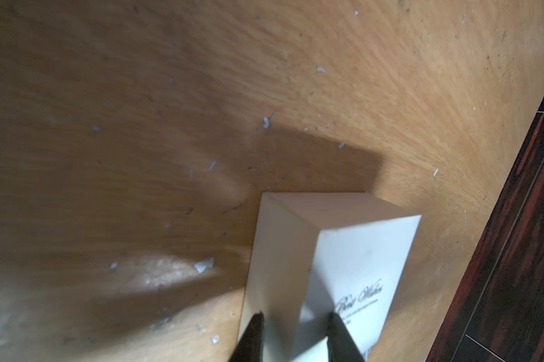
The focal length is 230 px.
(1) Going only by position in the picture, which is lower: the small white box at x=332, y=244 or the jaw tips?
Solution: the jaw tips
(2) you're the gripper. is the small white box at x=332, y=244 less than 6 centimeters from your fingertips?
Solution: yes
